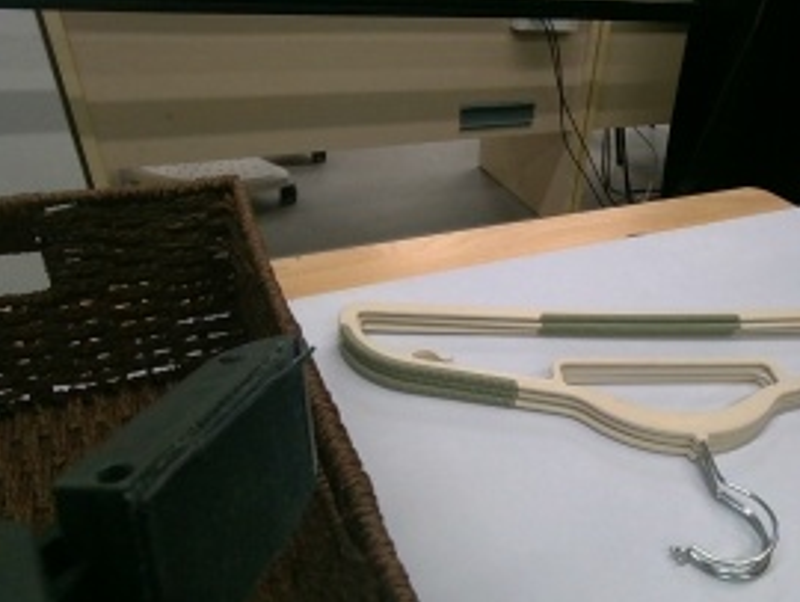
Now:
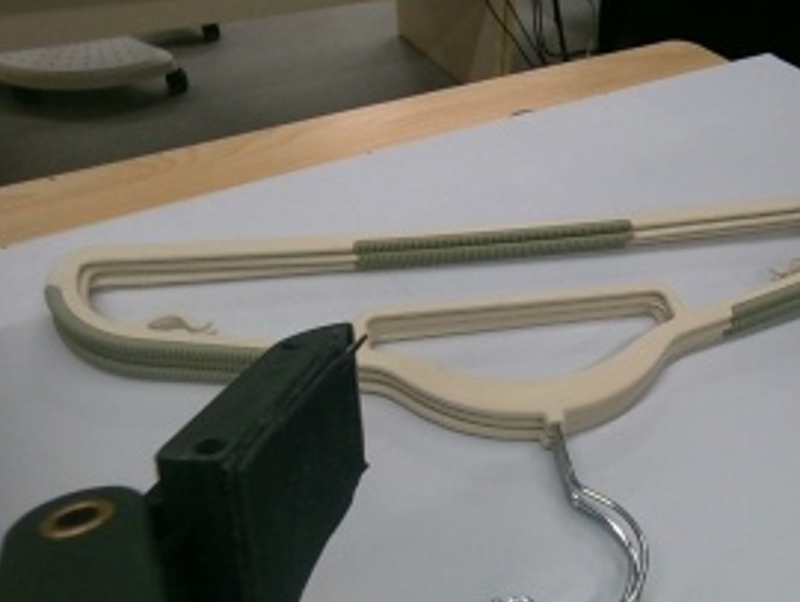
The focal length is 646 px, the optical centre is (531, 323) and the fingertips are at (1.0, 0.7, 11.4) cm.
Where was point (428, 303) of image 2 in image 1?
[598, 359]
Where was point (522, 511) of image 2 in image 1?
[682, 498]
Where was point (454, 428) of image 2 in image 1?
[626, 442]
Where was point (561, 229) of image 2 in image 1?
[687, 317]
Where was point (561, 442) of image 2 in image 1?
[706, 455]
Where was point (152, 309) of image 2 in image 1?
[407, 347]
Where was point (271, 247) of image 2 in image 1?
[482, 312]
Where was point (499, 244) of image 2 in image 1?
[643, 324]
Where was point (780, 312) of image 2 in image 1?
out of view
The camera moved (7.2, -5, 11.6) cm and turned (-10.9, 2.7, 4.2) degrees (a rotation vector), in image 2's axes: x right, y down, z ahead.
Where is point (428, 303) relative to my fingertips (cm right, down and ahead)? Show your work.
Match in image 1: (598, 359)
Lens distortion: small
Without the rotation = (598, 359) rotated by (10.9, -2.7, -4.2) degrees = (566, 232)
Shift in x = 566 - 428 = 138 px
Pixels from centre = 566 - 531 = 35 px
Depth = (focal length * move right - pixels from centre * move ahead) / shift = (646 * 7.2 - 35 * 11.6) / 138 = (4651.2 - 406) / 138 = 4245.2 / 138 = 30.8 cm
Right of the camera = (x - centre x) * depth / focal length = (428 - 531) * 30.8 / 646 = -4.9 cm
Down from the camera = (y - centre y) * depth / focal length = (303 - 323) * 30.8 / 646 = -1.0 cm
Offset = (right, down, depth) - fingertips = (-4.9, -1.0, 30.8) - (1.0, 0.7, 11.4) = (-5.9, -1.7, 19.4) cm
Would the fingertips close on that exact spot? no
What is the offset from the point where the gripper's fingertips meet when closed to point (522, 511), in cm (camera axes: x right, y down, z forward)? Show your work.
Match in image 1: (682, 498)
Lens distortion: small
Without the rotation = (682, 498) rotated by (10.9, -2.7, -4.2) degrees = (654, 360)
Shift in y = 360 - 511 = -151 px
Pixels from centre = 360 - 323 = 37 px
Depth = (focal length * move down - pixels from centre * move ahead) / shift = (646 * (-5) - 37 * 11.6) / (-151) = (-3230 - 429.2) / (-151) = -3659.2 / (-151) = 24.2 cm
Right of the camera = (x - centre x) * depth / focal length = (522 - 531) * 24.2 / 646 = -0.3 cm
Down from the camera = (y - centre y) * depth / focal length = (511 - 323) * 24.2 / 646 = 7.0 cm
Offset = (right, down, depth) - fingertips = (-0.3, 7.0, 24.2) - (1.0, 0.7, 11.4) = (-1.3, 6.3, 12.8) cm
Would the fingertips close on that exact spot? no
